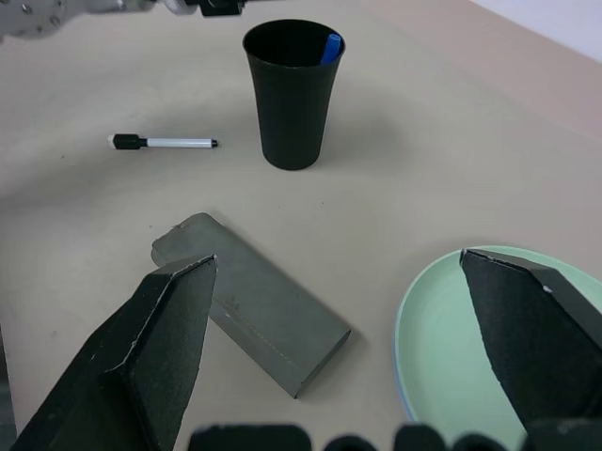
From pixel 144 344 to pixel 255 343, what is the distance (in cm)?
18.5

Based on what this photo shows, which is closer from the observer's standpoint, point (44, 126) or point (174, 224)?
point (174, 224)

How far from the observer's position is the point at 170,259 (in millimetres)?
271

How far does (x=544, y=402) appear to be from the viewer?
70 millimetres

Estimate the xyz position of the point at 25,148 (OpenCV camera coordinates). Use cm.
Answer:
(-26.6, -7.5, 36.1)

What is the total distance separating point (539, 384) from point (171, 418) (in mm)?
73

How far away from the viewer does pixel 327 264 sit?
295 millimetres

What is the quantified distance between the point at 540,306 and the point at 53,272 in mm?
314

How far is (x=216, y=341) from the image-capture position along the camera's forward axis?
249 mm

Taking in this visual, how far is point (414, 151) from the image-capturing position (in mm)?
385

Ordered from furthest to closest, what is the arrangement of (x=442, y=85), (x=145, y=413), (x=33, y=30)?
(x=442, y=85) → (x=33, y=30) → (x=145, y=413)

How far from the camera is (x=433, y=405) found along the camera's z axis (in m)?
0.228

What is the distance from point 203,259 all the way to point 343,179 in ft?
0.890

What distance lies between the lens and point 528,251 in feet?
0.931

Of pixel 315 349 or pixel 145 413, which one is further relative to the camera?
pixel 315 349

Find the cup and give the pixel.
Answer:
(291, 93)

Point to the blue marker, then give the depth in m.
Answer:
(331,46), 0.302 m

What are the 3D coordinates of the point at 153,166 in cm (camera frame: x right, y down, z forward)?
(-13.4, -5.5, 34.8)

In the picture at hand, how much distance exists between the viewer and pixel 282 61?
1.076 feet
